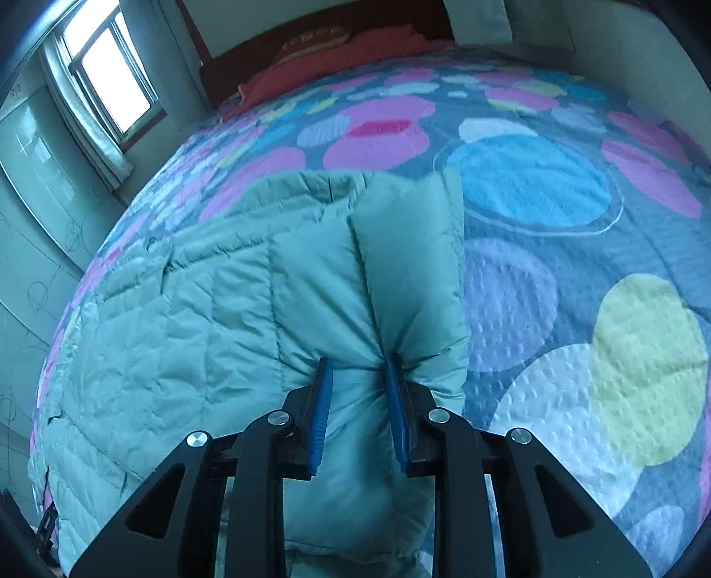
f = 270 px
The camera depth at pixel [298, 416] is 3.1 inches.
The vector from pixel [502, 375] to pixel [298, 416] has a length of 3.4 inches.
The distance between the lens and pixel [261, 439] is 2.5 inches.
